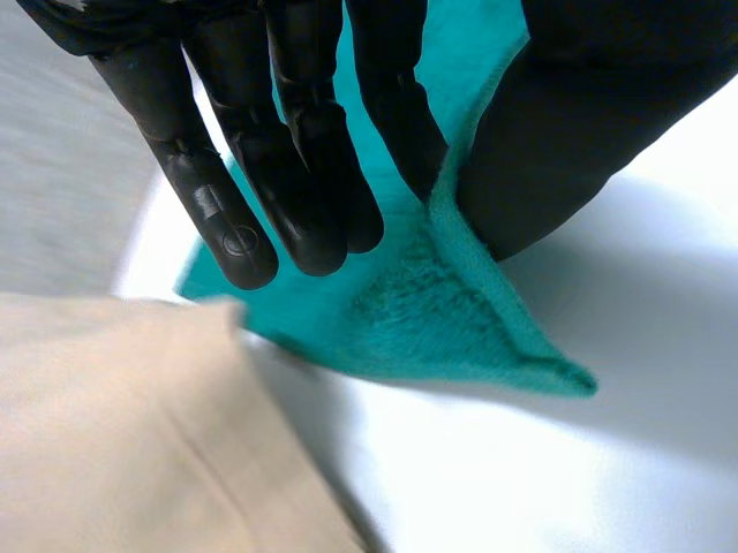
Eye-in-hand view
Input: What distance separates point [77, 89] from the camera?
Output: Around 23.9 in.
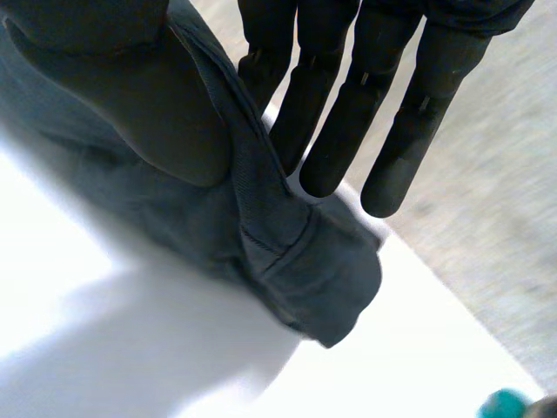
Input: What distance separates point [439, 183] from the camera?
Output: Around 23.1 in.
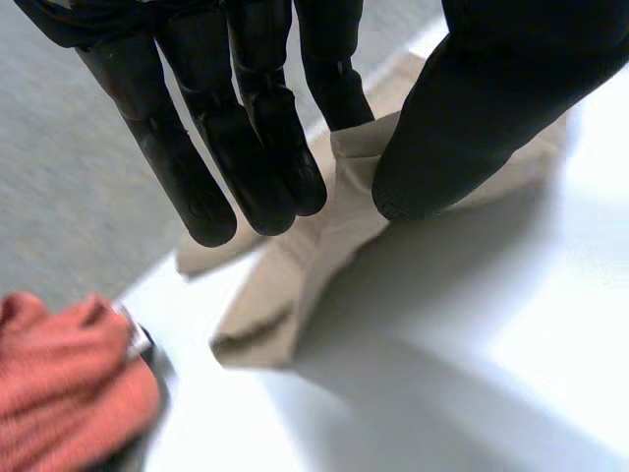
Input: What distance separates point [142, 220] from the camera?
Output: Around 25.7 in.
